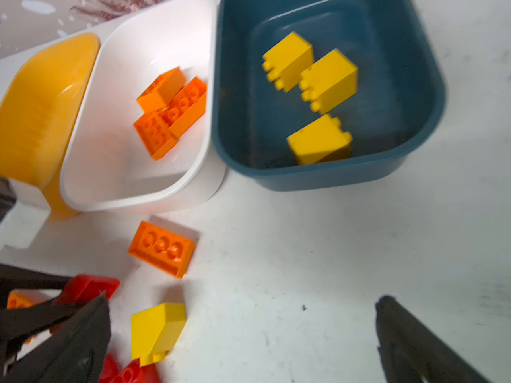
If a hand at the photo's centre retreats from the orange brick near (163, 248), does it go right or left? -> right
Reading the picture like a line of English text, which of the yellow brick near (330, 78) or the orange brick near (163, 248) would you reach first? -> the orange brick
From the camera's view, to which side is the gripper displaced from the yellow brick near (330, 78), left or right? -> left
